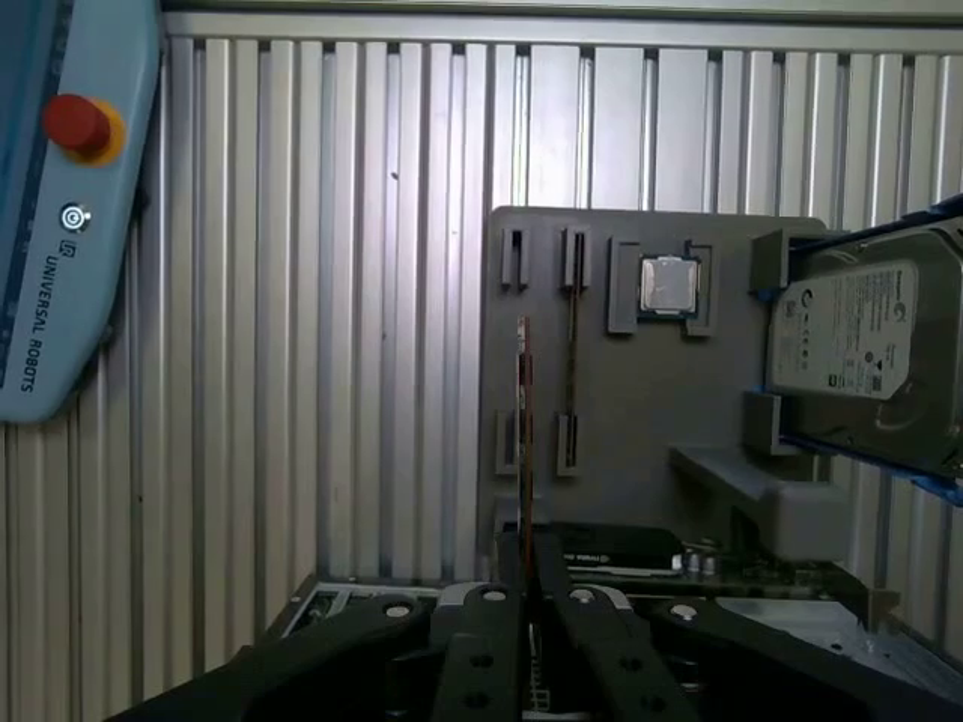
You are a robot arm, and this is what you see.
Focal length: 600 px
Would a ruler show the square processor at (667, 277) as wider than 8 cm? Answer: no
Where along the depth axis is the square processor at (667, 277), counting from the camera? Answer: around 0.347 m
